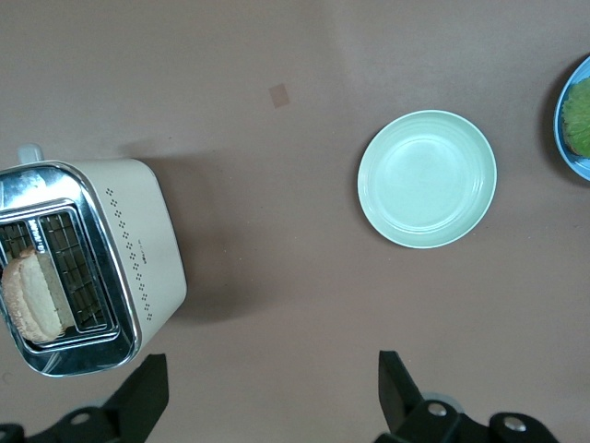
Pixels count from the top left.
foreground pick, the slice seen at 35,300 vs the plate seen at 427,171 ... the slice
the plate seen at 427,171_width ... 20 cm
distance camera to the toaster ... 38 cm
the slice seen at 35,300 longest dimension ... 10 cm
d(the plate seen at 427,171, the toaster seen at 95,214) ... 44 cm
